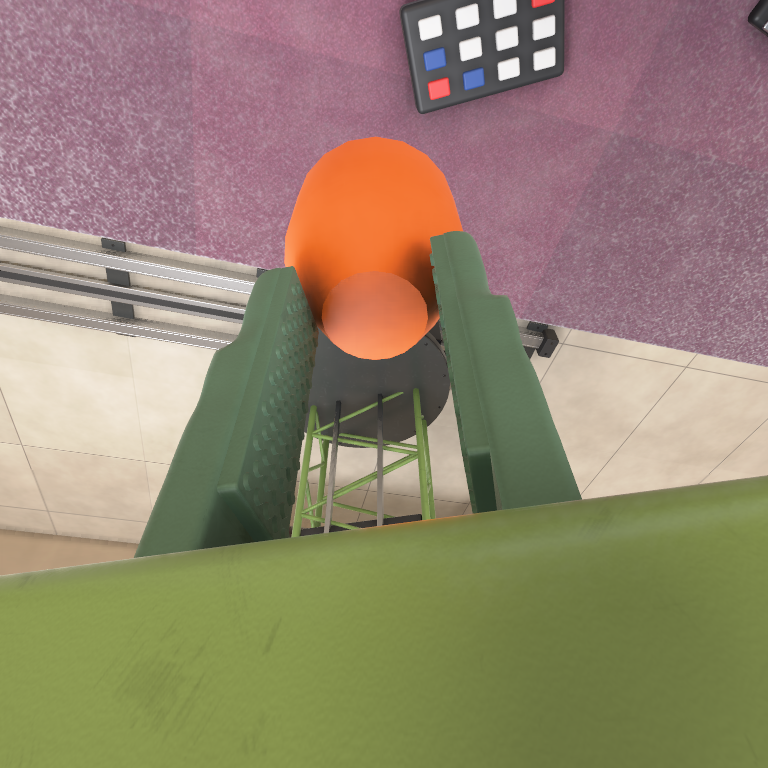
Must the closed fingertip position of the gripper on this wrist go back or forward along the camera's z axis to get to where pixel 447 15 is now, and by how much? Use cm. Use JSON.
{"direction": "forward", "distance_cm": 25.4}

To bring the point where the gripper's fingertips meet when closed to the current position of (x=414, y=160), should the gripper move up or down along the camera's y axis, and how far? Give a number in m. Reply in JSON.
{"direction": "up", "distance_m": 0.033}

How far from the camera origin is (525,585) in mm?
43

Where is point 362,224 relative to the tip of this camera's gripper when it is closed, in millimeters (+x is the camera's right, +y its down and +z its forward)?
(-2, -7, -15)

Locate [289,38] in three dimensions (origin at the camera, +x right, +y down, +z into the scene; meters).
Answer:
(-0.080, -0.292, 0.420)

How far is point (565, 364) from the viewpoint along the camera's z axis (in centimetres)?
165.1

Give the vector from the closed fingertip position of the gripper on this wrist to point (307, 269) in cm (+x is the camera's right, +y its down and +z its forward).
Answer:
(-1.7, 0.3, -0.8)

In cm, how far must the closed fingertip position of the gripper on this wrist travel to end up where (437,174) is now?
4.0

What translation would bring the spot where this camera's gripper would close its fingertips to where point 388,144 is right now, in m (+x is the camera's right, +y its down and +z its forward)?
(0.005, -0.040, 0.011)

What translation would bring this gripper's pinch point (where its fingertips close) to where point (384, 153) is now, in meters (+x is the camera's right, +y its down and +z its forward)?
(0.004, -0.034, 0.004)

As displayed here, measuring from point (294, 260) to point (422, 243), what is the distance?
3.7cm

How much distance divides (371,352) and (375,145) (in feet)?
0.212

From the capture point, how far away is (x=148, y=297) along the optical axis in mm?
1437

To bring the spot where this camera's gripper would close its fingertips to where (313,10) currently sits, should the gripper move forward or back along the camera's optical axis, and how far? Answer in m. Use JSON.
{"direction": "forward", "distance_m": 0.266}

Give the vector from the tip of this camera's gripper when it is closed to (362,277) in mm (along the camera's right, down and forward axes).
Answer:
(-2, 8, -19)

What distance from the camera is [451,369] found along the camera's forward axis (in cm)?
8.7

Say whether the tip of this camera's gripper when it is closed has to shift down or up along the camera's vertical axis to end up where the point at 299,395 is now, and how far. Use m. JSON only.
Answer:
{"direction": "down", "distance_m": 0.037}

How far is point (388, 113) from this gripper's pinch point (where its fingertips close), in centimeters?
38.3

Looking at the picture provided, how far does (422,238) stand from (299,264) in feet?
0.114

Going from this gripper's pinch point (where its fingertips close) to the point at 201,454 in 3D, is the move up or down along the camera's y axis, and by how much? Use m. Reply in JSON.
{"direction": "down", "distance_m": 0.046}
